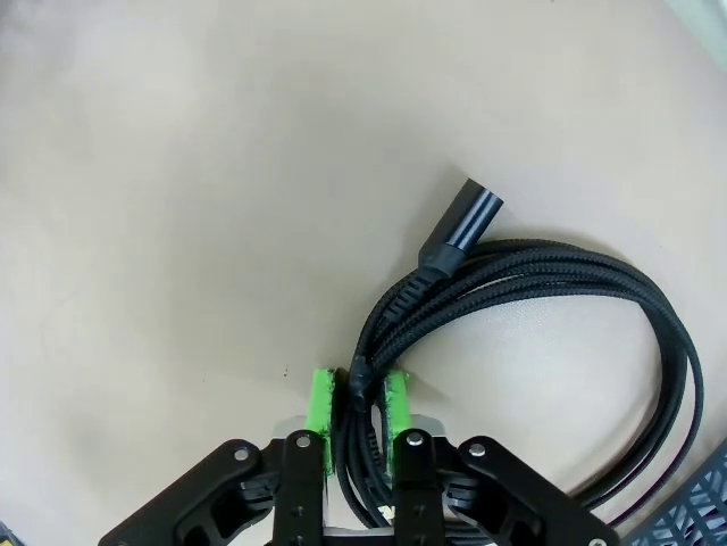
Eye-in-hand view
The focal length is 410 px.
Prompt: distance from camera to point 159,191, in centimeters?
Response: 14.0 cm

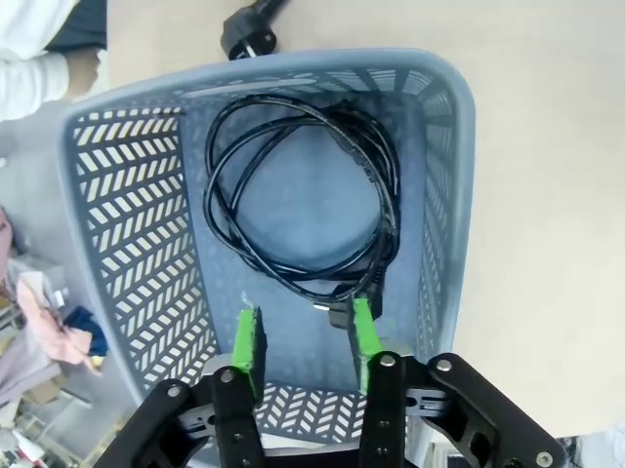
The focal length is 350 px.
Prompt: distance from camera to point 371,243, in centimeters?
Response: 27.5 cm

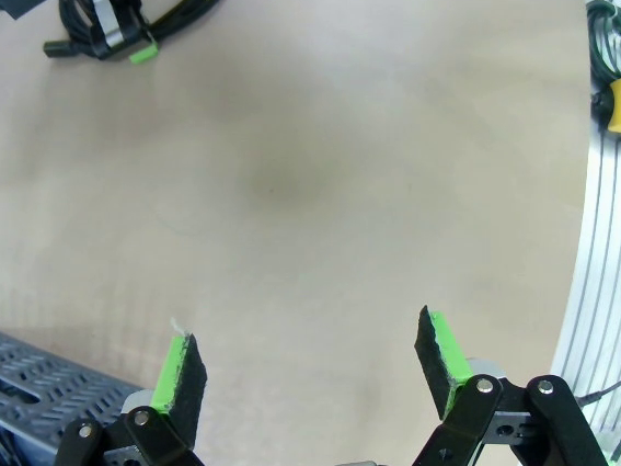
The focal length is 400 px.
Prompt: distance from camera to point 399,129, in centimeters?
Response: 28.0 cm

